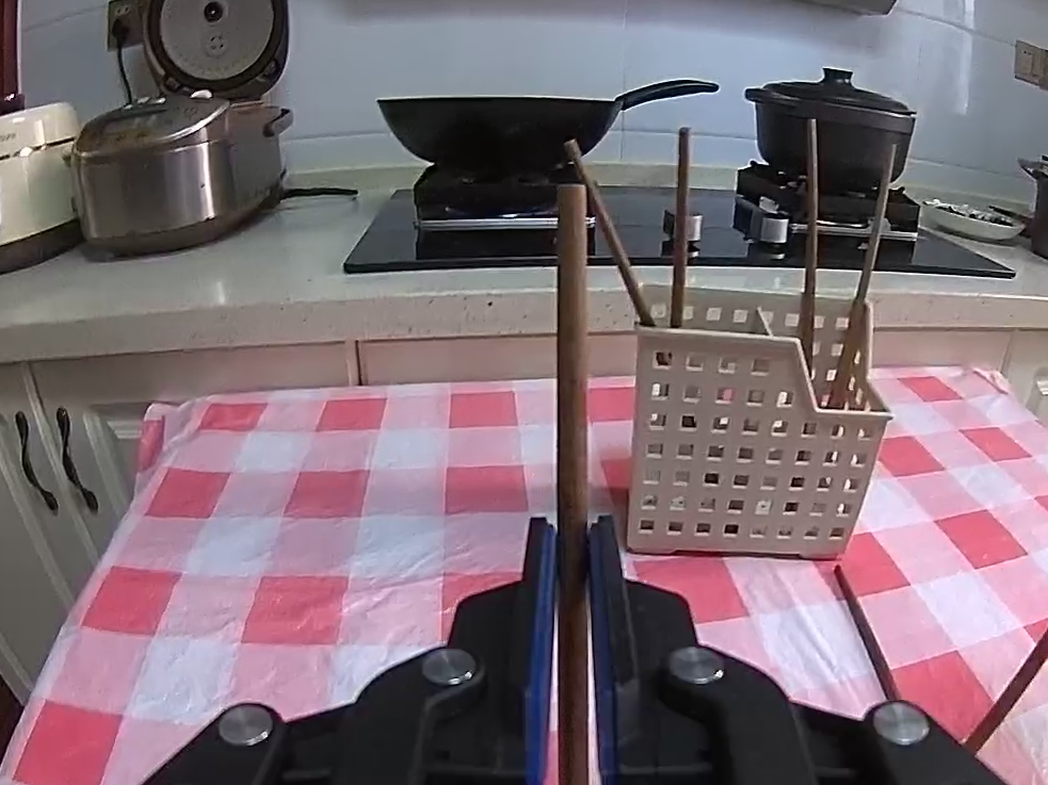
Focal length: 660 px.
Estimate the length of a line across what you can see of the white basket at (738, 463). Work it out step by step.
Actual size ≈ 15.9 cm
Edge pixels: (755, 553), (767, 294)
Size in pixels = √((767 − 755)² + (553 − 294)²) = 259 px
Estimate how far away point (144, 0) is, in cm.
73.7
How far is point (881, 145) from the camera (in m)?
0.751
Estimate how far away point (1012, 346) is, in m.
0.685
